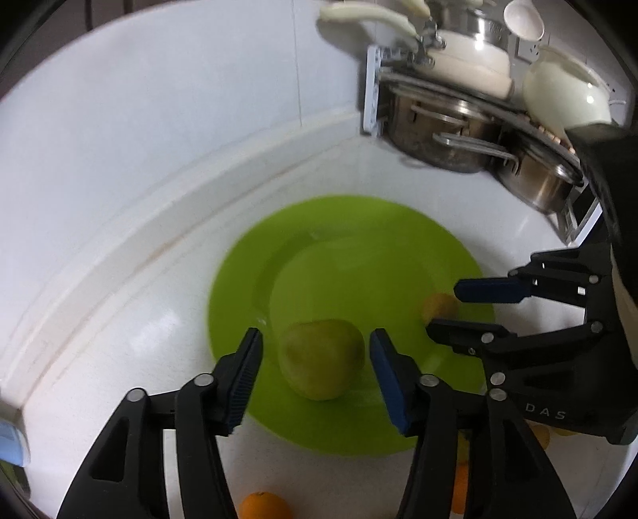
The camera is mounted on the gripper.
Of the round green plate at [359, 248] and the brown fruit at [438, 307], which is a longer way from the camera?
The round green plate
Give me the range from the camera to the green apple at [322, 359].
About 0.106 m
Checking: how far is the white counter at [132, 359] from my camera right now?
About 0.156 m
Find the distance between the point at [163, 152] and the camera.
About 0.183 m
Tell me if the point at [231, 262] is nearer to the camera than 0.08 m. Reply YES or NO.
NO
